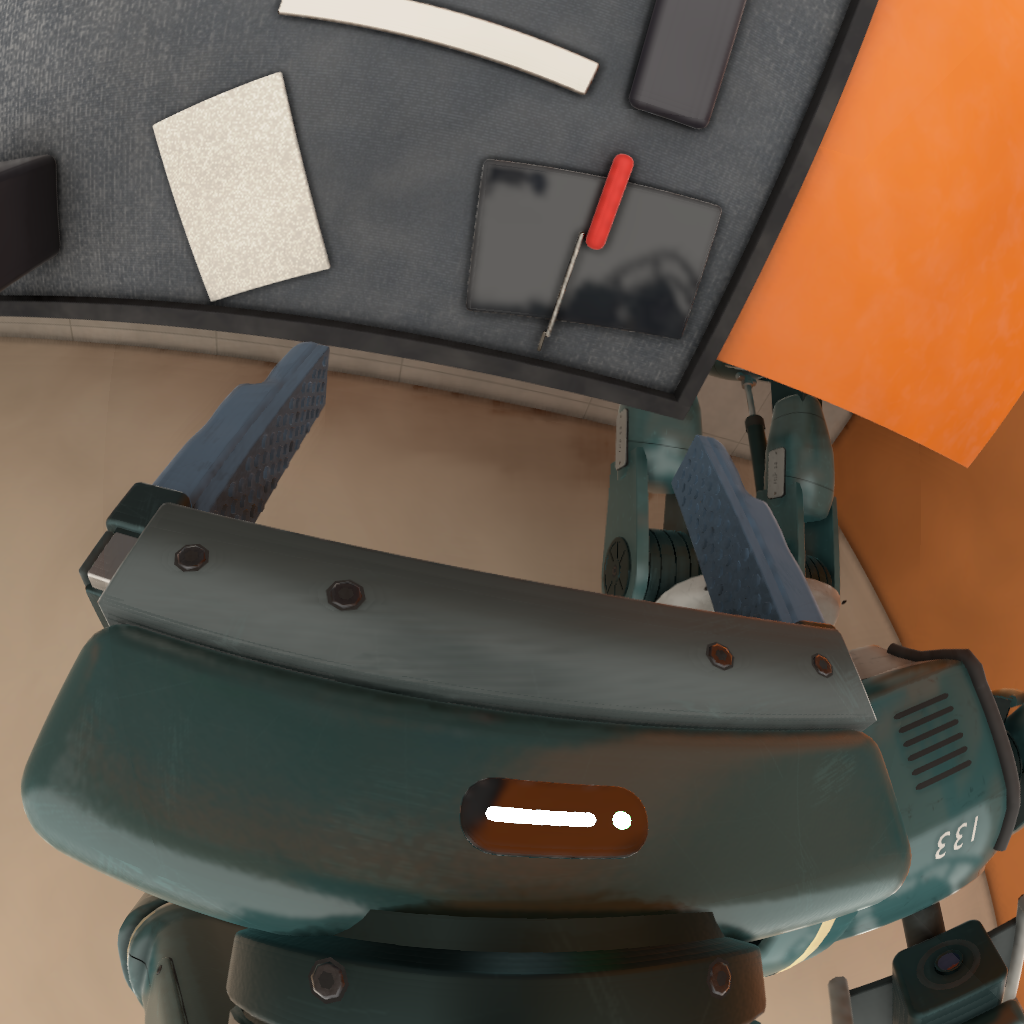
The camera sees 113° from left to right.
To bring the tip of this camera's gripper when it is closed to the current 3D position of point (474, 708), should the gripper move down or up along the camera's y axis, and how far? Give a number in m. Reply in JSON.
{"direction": "down", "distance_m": 0.050}

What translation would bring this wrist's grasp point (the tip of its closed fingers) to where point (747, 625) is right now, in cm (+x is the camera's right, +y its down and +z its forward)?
(3.6, 4.6, -7.7)

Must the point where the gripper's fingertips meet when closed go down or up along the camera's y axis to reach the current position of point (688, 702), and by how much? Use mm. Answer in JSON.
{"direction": "down", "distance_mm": 52}

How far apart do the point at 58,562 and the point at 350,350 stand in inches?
32.54

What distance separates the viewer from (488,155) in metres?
0.30

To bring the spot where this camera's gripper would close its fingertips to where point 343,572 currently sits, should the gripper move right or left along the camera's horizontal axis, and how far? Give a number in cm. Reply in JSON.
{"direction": "left", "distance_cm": 2.1}

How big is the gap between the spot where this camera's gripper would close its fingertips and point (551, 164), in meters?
0.27

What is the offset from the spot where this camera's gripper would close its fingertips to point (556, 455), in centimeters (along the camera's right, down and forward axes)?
(10.5, -10.6, 107.8)

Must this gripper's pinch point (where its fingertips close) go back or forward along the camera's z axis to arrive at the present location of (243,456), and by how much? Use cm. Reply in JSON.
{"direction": "back", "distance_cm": 5.8}

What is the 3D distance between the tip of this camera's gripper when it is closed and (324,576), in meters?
0.10

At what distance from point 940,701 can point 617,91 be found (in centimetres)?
50.5

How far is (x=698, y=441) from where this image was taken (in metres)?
0.15

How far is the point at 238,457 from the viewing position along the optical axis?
9.1 cm

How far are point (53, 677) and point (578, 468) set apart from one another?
1131 millimetres

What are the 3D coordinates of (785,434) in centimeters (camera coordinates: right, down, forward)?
(41.6, -11.8, 71.1)

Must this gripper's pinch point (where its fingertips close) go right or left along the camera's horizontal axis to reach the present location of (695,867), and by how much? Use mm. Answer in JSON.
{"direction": "right", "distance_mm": 18}

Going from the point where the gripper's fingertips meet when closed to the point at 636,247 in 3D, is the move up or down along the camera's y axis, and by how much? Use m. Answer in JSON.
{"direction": "up", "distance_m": 0.169}

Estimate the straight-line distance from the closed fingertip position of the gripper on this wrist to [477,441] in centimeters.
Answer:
104.4

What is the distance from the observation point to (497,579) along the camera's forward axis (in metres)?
0.07

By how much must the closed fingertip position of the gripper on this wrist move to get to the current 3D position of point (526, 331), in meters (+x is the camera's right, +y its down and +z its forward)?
(0.011, -0.117, 0.252)
